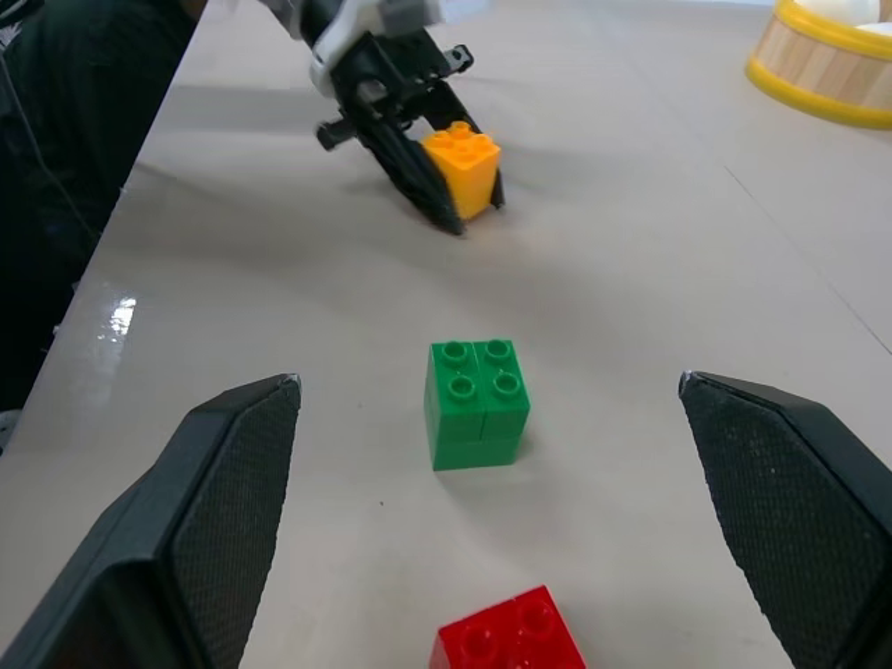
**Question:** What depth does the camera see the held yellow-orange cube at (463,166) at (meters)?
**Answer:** 0.270 meters

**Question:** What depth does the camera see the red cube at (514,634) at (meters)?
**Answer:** 0.121 meters

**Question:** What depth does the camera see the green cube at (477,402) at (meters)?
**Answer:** 0.172 meters

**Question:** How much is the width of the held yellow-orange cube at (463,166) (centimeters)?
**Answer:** 3.2 centimeters

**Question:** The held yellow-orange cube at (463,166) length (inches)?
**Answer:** 1.8 inches

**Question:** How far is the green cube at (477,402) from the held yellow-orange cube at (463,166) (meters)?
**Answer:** 0.143 meters

